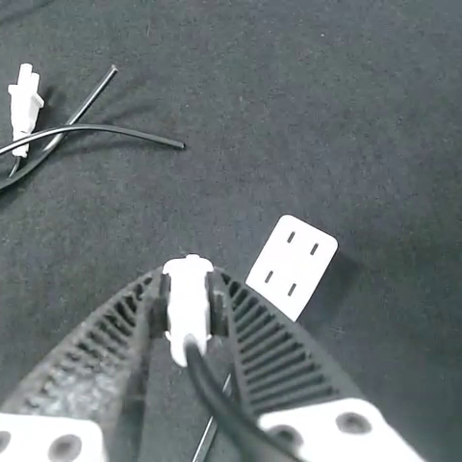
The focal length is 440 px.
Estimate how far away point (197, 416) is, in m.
0.202
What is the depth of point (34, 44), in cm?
28.8
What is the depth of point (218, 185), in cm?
24.0
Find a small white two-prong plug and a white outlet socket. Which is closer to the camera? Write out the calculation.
Small white two-prong plug: at (189, 306), depth: about 12.0 cm
White outlet socket: at (295, 263), depth: about 19.8 cm
Comparison: 12.0 < 19.8
Closer to the camera: small white two-prong plug
